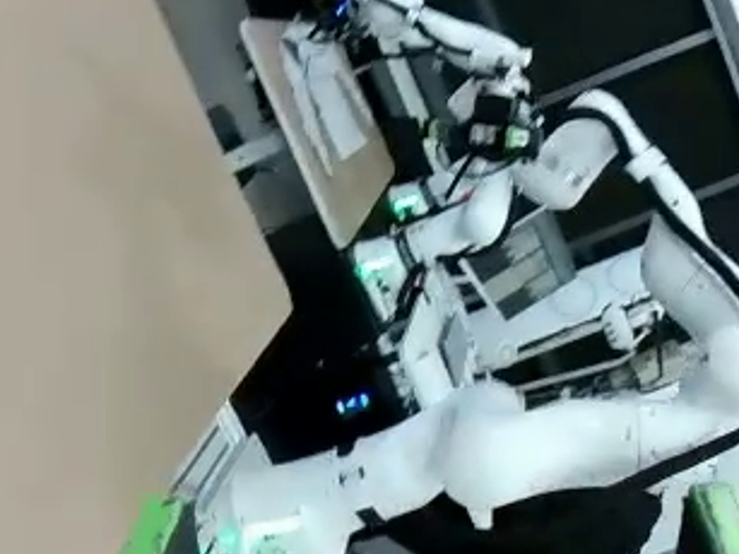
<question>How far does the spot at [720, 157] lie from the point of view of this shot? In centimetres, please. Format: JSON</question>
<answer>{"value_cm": 423.9}</answer>
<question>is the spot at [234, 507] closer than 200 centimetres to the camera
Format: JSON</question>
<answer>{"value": true}</answer>
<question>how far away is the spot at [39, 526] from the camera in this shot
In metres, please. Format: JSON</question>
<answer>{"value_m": 0.570}</answer>
